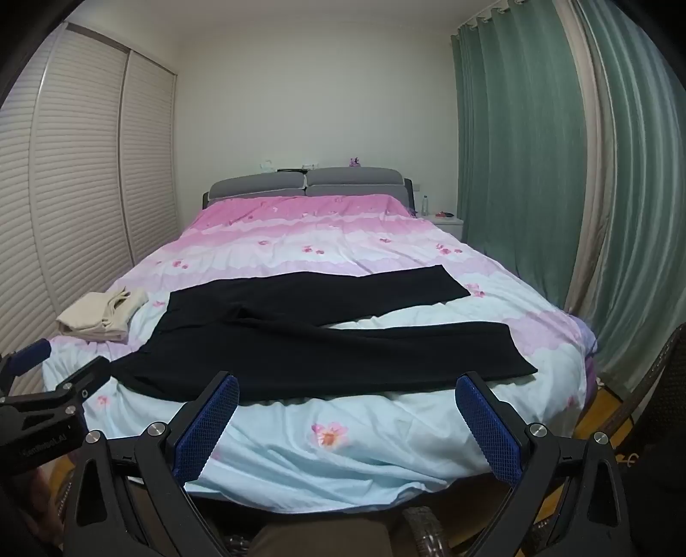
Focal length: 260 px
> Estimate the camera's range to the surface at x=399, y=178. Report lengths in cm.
~226.0 cm.
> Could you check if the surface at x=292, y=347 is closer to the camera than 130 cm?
Yep.
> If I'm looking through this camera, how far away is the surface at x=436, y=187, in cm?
~249.1 cm.
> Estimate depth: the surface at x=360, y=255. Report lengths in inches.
~38.5 in.
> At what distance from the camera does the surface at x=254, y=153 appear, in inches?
~86.4 in.
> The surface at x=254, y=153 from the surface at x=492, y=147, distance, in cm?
~216.9 cm.
